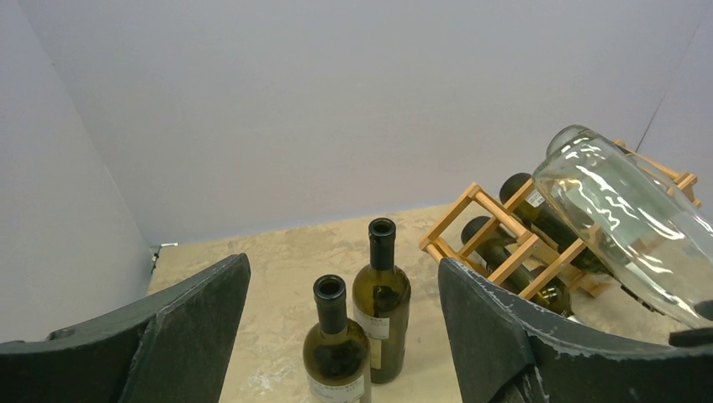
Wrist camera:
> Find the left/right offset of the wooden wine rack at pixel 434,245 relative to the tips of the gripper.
right by 4.6 in
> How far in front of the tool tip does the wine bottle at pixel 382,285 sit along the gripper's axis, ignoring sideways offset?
approx. 5.2 in
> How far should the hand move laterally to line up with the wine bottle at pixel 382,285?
right by 1.3 in
